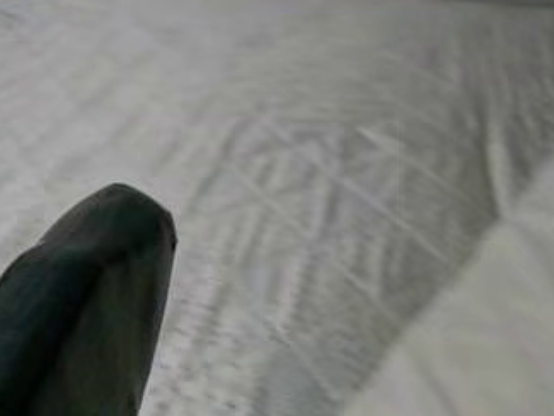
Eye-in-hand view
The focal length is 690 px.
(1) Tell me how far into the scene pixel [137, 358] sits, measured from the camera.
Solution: The distance from the camera to pixel [137, 358] is 9 cm.
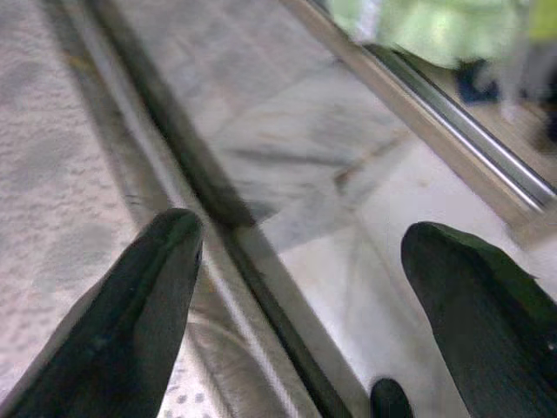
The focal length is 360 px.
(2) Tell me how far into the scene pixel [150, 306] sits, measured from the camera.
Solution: The distance from the camera to pixel [150, 306] is 7 cm.
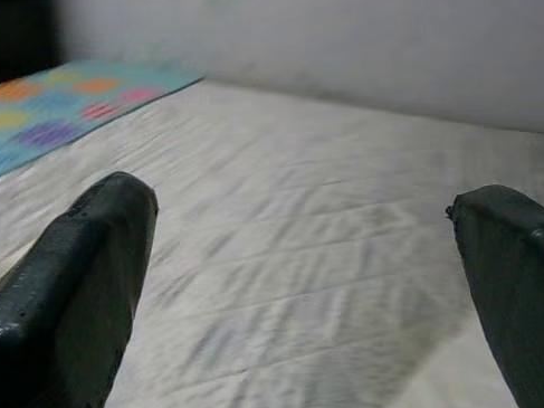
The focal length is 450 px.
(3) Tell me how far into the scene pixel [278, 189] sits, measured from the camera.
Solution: The distance from the camera to pixel [278, 189] is 90 cm.
